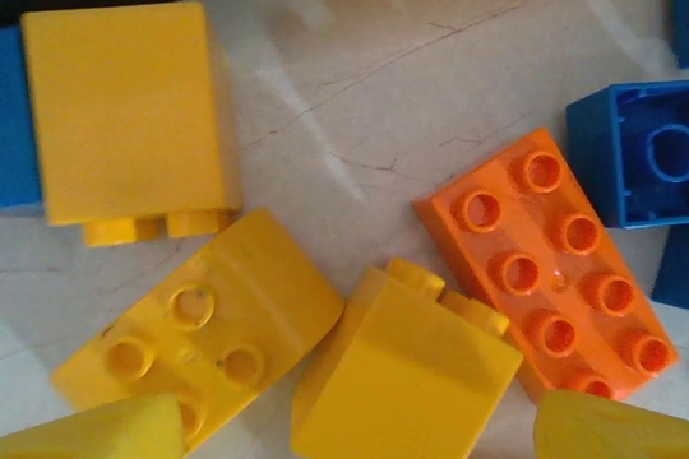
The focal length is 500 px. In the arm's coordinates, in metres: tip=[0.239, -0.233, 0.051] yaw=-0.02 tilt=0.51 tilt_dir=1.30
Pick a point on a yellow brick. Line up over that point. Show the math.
Yellow brick: pixel (400, 392)
Where the gripper would land: (356, 414)
Error right in the picture ≈ 0.008 m
Error up in the picture ≈ 0.004 m
Picture right, in the arm's axes = (cos(yaw), sin(yaw)) = (cos(-0.02), sin(-0.02)) = (1.000, -0.020)
Picture up, in the arm's axes = (-sin(yaw), cos(yaw)) = (0.020, 1.000)
Move = error right × picture right + error up × picture up = 0.008 × (1.000, -0.020) + 0.004 × (0.020, 1.000) = (0.008, 0.004) m
New position = tip + move = (0.239, -0.233) + (0.008, 0.004) = (0.247, -0.229) m
Distance to move = √(0.008² + 0.004²) = 0.009 m
Lined up before moving (within 0.02 m)? 0.009 < 0.02, so yes
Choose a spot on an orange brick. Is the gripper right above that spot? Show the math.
Orange brick: pixel (518, 232)
Where the gripper would land: (356, 414)
Error right in the picture ≈ 0.037 m
Error up in the picture ≈ 0.035 m
Picture right, in the arm's axes = (cos(yaw), sin(yaw)) = (cos(-0.02), sin(-0.02)) = (1.000, -0.020)
Picture up, in the arm's axes = (-sin(yaw), cos(yaw)) = (0.020, 1.000)
Move = error right × picture right + error up × picture up = 0.037 × (1.000, -0.020) + 0.035 × (0.020, 1.000) = (0.038, 0.034) m
New position = tip + move = (0.239, -0.233) + (0.038, 0.034) = (0.277, -0.199) m
Distance to move = √(0.038² + 0.034²) = 0.051 m
Lined up (within 0.02 m)? 0.051 ≥ 0.02, so no
